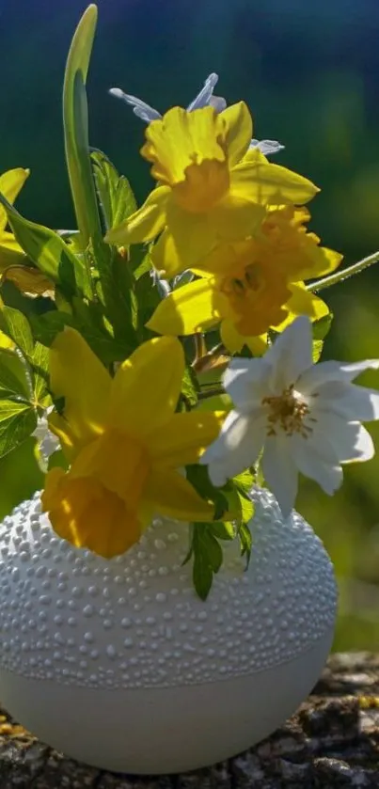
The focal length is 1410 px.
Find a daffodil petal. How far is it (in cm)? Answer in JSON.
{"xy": [79, 384], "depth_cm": 35.4}
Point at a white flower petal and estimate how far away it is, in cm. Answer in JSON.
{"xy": [280, 471], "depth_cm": 33.2}
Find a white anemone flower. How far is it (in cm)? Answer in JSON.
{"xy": [194, 105], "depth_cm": 36.9}
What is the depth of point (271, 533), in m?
0.403
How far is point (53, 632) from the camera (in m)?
0.381
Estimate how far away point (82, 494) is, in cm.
34.4
